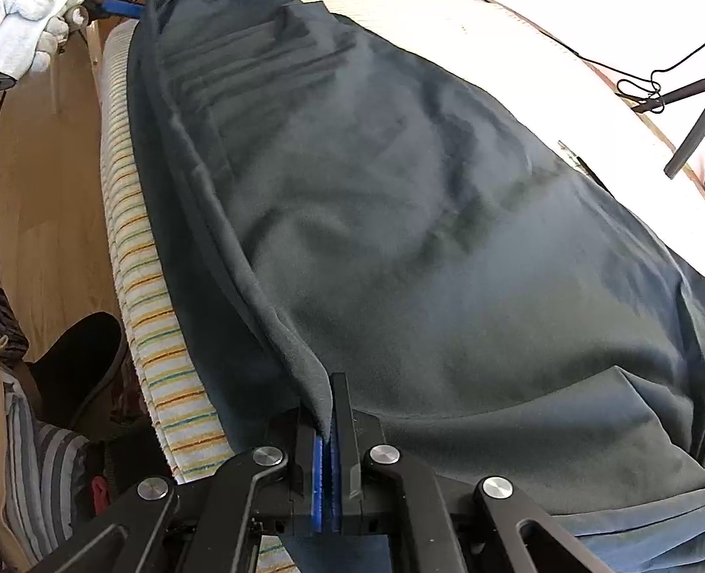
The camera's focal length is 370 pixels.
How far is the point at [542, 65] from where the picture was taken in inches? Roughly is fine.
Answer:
approx. 12 in
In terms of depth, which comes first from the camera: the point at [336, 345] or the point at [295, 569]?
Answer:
the point at [295, 569]
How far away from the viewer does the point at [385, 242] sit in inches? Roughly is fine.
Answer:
approx. 6 in
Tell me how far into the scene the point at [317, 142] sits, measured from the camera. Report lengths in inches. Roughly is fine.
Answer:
approx. 7 in
